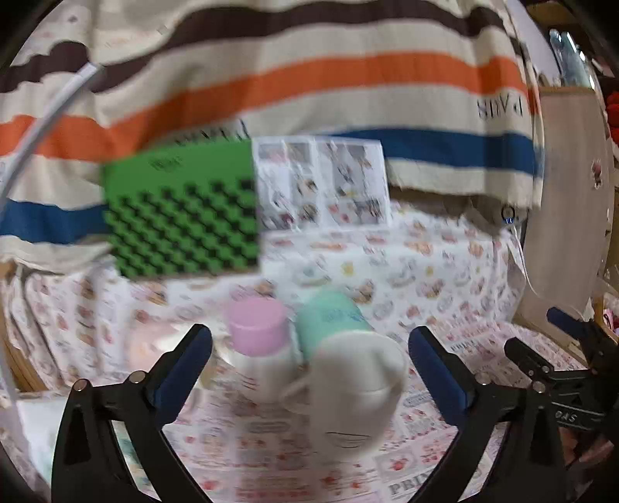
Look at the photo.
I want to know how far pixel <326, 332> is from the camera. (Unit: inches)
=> Maybe 9.5 inches.
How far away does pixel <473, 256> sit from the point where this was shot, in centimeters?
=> 33.2 centimeters, roughly.
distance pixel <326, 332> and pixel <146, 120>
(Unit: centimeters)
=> Approximately 34.1 centimeters.
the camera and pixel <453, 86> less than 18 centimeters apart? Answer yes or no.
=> No
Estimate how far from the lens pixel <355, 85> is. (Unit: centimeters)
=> About 31.8 centimeters from the camera.
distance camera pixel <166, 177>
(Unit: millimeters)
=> The camera is 188 millimeters from pixel <166, 177>.
